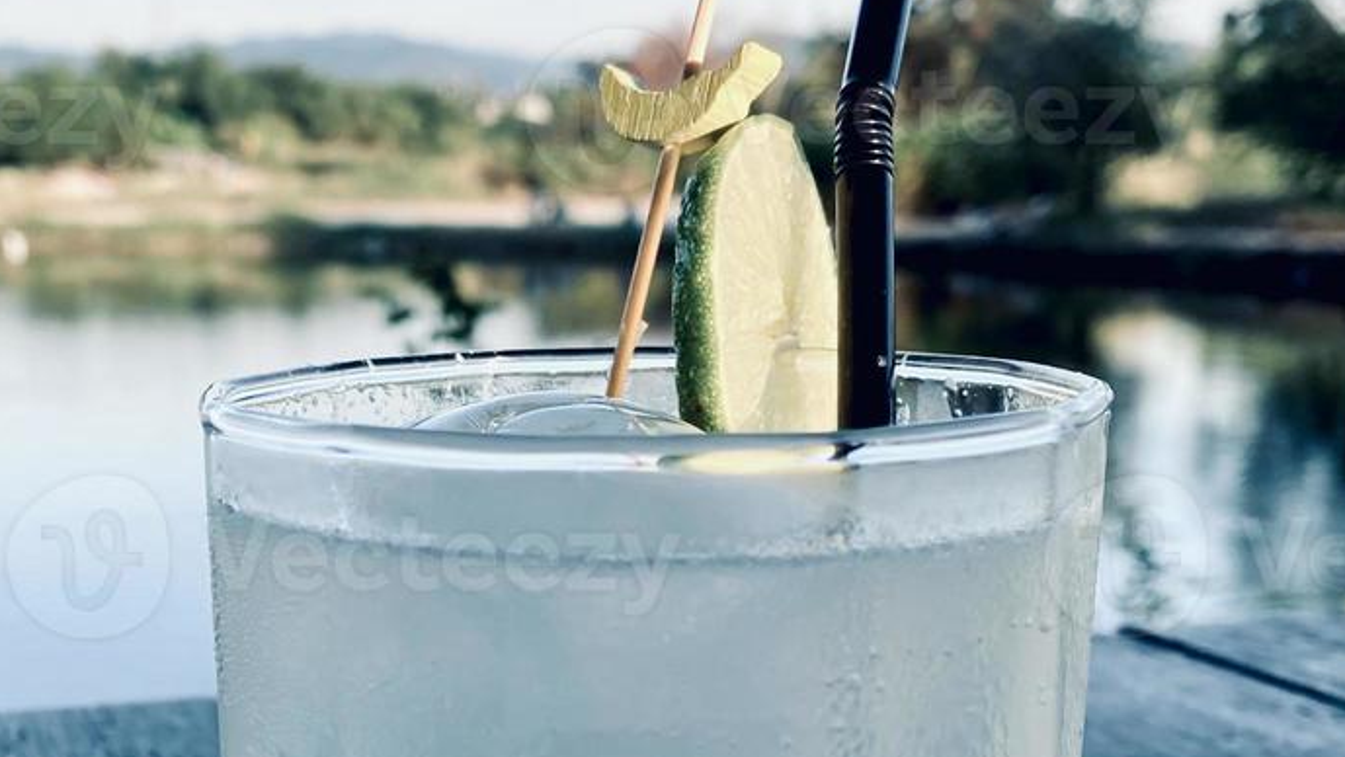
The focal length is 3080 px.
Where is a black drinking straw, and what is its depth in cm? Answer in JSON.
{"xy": [877, 129], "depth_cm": 27.5}
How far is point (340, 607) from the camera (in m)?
0.275
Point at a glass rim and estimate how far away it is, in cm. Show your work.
Location: (629, 449)
Edge pixels: (202, 416), (1100, 416)
Apparent span = 1100 - 202 = 898 px
Real span: about 7.7 cm
Distance from the camera = focal length * real span / apparent span = 3080 * 7.7 / 898 = 26.4 cm
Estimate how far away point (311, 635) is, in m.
0.279
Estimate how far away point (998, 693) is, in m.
0.276
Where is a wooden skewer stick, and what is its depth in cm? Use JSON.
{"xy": [660, 199], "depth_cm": 30.4}
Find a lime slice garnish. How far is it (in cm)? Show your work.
Location: (756, 289)
Edge pixels: (752, 119), (758, 432)
Apparent span = sqrt((758 - 752)^2 + (432 - 119)^2) = 313 px
Real span: about 3.0 cm
Distance from the camera = focal length * real span / apparent span = 3080 * 3.0 / 313 = 29.5 cm
